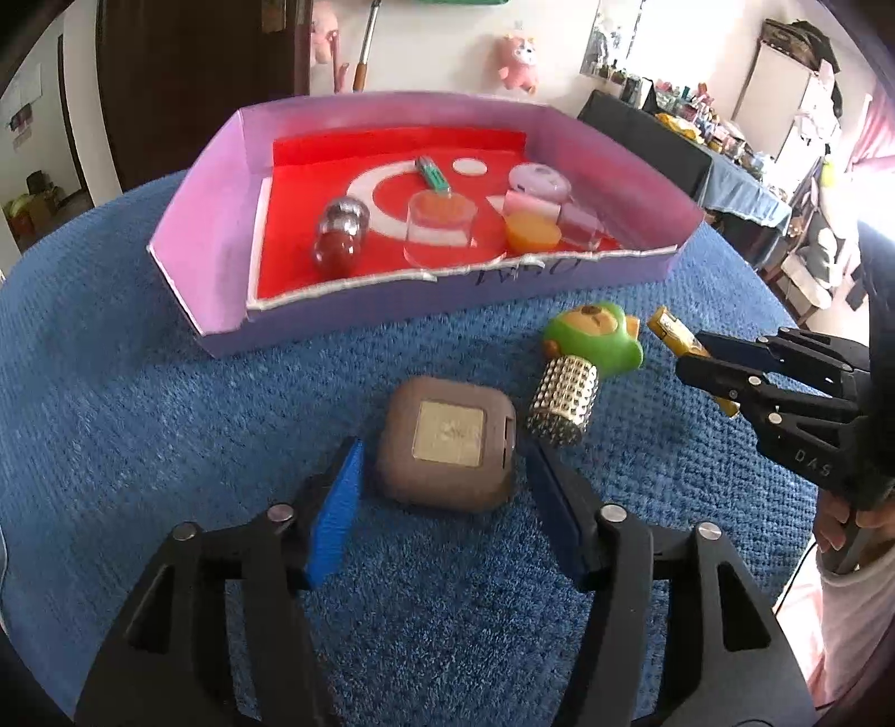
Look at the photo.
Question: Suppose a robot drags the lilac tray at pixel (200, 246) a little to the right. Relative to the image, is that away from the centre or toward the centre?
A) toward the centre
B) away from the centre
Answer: A

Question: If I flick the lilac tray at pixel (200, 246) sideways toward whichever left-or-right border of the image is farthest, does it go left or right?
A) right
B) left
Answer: A

